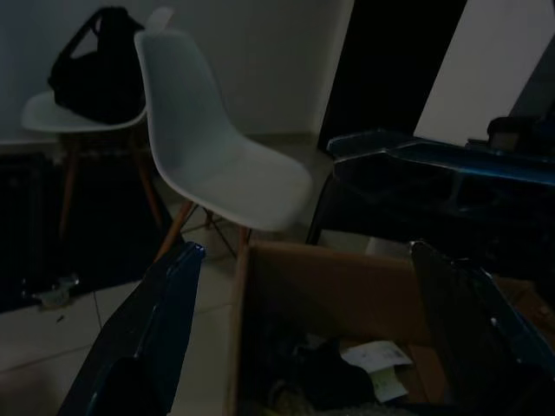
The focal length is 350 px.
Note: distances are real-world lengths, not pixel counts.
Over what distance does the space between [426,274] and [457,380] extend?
1.10 inches

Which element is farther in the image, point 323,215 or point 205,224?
point 205,224

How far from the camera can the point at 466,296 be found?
8.0cm

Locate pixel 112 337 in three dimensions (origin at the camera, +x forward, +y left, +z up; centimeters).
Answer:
(7.1, 3.5, -2.7)

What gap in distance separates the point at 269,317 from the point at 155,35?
77.1cm

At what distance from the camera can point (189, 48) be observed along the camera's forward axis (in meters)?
0.998

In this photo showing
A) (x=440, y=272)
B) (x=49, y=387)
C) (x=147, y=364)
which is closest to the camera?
(x=147, y=364)

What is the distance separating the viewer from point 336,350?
54.7cm

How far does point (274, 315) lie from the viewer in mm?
548

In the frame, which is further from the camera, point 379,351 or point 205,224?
point 205,224

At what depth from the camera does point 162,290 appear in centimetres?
7.9

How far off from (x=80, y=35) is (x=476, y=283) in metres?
1.380

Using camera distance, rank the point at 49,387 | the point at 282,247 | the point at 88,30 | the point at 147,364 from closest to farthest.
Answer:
the point at 147,364
the point at 282,247
the point at 49,387
the point at 88,30

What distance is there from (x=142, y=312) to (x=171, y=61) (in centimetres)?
98.8

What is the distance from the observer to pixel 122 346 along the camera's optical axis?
0.068 meters

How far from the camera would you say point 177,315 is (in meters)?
0.082

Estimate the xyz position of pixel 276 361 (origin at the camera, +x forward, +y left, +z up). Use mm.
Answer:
(499, 11, -223)

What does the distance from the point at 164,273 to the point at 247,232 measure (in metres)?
0.914

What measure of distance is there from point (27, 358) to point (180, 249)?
103.6 cm

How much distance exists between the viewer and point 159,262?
92mm

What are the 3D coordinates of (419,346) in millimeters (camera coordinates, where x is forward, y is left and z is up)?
(615, -236, -247)

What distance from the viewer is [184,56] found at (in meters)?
0.981

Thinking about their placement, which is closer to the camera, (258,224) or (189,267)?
(189,267)
